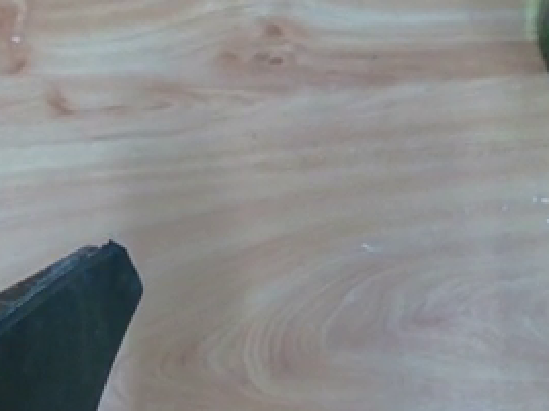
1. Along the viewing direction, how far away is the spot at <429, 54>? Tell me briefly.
Around 32.3 cm.
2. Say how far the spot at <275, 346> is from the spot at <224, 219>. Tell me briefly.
Just about 4.7 cm.
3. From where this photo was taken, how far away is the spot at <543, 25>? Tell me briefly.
About 32.1 cm.
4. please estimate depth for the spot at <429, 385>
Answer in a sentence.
I'd estimate 30.8 cm.
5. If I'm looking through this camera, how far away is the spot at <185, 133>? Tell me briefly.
31.1 cm, roughly.
